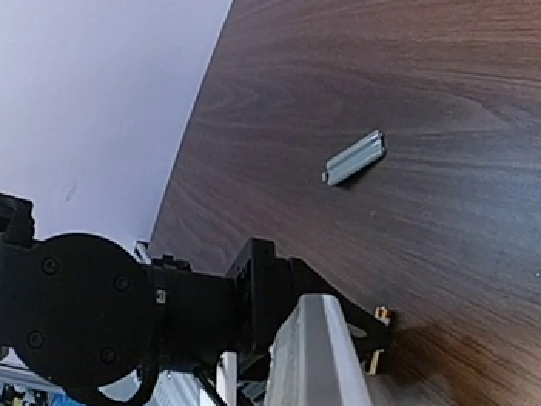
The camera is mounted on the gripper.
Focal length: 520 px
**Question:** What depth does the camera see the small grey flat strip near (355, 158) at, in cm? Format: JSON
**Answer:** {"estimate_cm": 39.3}

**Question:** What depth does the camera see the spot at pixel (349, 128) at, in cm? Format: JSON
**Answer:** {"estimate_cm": 42.2}

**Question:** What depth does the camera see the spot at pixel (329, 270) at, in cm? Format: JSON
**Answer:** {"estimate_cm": 39.4}

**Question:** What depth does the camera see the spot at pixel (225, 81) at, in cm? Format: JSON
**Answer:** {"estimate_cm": 72.3}

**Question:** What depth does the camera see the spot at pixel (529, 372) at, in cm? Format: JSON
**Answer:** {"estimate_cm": 22.5}

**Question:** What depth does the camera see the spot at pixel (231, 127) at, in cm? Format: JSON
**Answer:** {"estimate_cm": 65.2}

